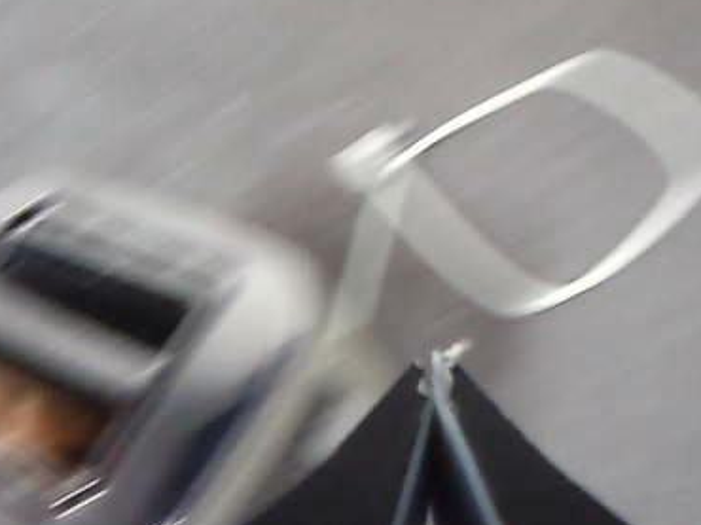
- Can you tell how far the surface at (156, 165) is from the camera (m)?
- Depth: 0.747 meters.
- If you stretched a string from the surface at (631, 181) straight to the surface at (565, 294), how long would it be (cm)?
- My estimate is 9.4 centimeters.
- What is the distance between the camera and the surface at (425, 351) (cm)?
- Maybe 54.5 centimeters.
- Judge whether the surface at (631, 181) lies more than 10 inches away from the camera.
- yes
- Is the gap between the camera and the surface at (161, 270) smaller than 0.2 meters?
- no
